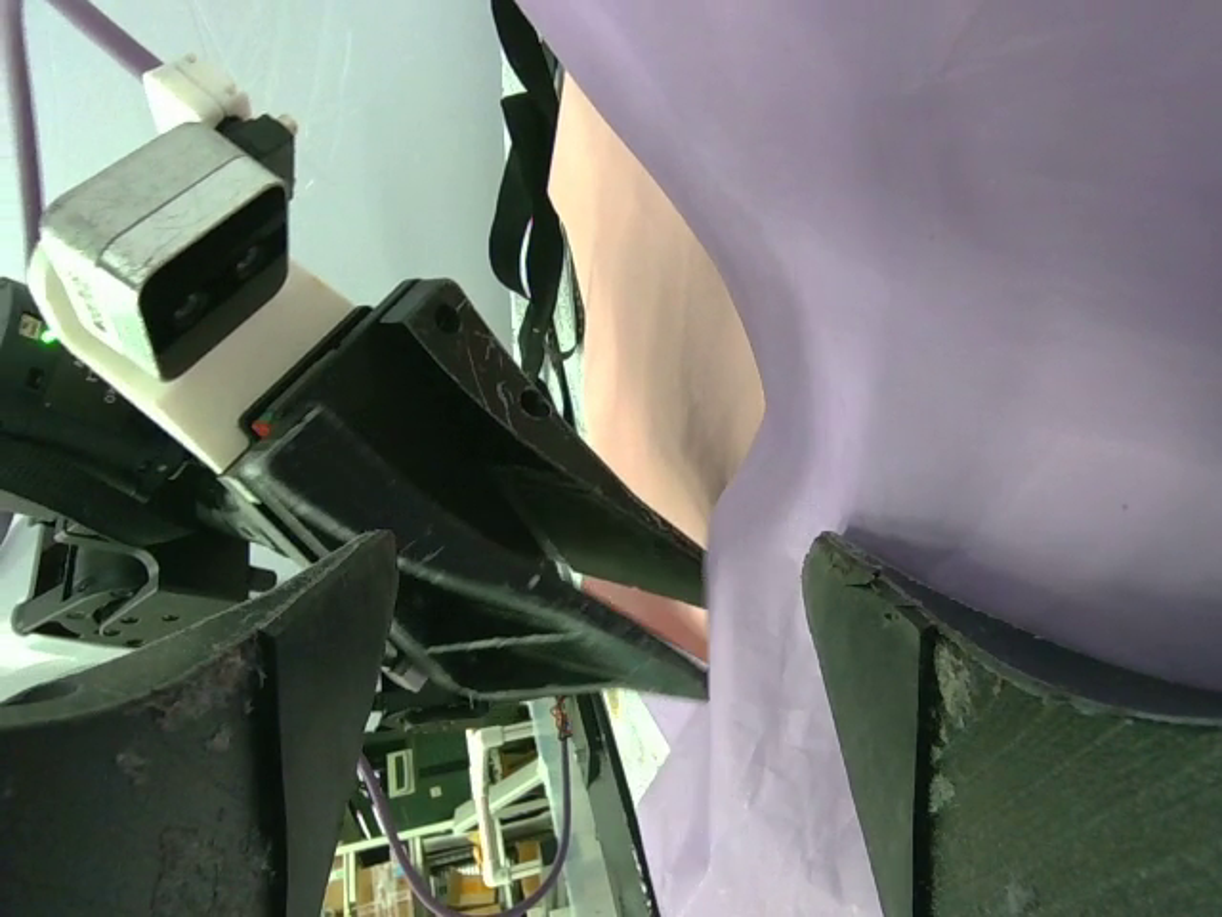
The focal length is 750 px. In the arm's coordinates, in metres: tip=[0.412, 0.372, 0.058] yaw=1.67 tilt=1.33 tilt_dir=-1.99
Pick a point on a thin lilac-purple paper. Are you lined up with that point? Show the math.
Thin lilac-purple paper: pixel (951, 201)
Spot straight below the gripper: (796, 520)
Offset right in the image ≈ 0.033 m
Offset up in the image ≈ 0.067 m
Image right, in the arm's axes = (cos(yaw), sin(yaw)) = (cos(1.67), sin(1.67)) = (-0.099, 0.995)
Image up, in the arm's axes = (-sin(yaw), cos(yaw)) = (-0.995, -0.099)
Move = offset right × image right + offset up × image up = 0.033 × (-0.099, 0.995) + 0.067 × (-0.995, -0.099) = (-0.070, 0.026) m
Target = tip + move = (0.412, 0.372) + (-0.070, 0.026) = (0.342, 0.398) m
Length of the move = √((-0.070)² + 0.026²) = 0.075 m
Lined up (within 0.02 m)? 0.075 ≥ 0.02, so no
